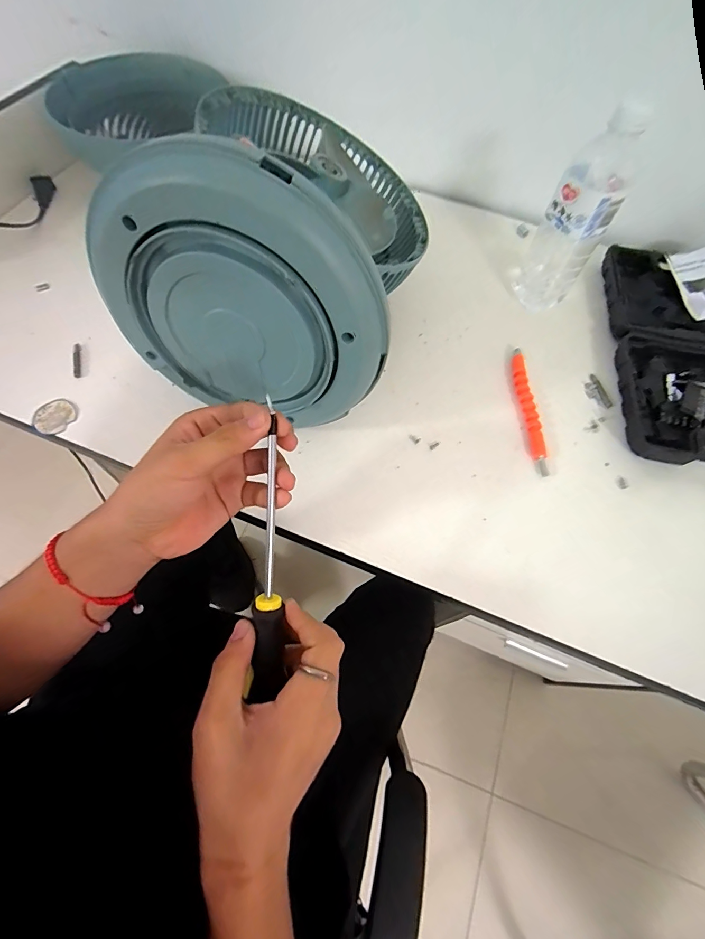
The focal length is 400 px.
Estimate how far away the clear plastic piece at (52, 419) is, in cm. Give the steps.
Opposite edges: (32, 417), (77, 417)
True span ≈ 5.0 cm
Span in pixels = 77 - 32 = 45 px
Depth = focal length · true span / span in pixels = 400 · 5.0 / 45 = 44.4 cm
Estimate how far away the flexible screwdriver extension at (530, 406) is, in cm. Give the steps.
Opposite edges: (512, 353), (545, 477)
True span ≈ 14.7 cm
Span in pixels = √((545 - 512)² + (477 - 353)²) = 128 px
Depth = focal length · true span / span in pixels = 400 · 14.7 / 128 = 45.9 cm
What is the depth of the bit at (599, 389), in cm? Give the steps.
Opposite edges: (591, 374), (609, 408)
True span ≈ 4.7 cm
Span in pixels = √((609 - 591)² + (408 - 374)²) = 38 px
Depth = focal length · true span / span in pixels = 400 · 4.7 / 38 = 49.5 cm
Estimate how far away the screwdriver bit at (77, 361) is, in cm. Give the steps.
Opposite edges: (76, 343), (77, 378)
True span ≈ 4.1 cm
Span in pixels = √((77 - 76)² + (378 - 343)²) = 35 px
Depth = focal length · true span / span in pixels = 400 · 4.1 / 35 = 46.9 cm
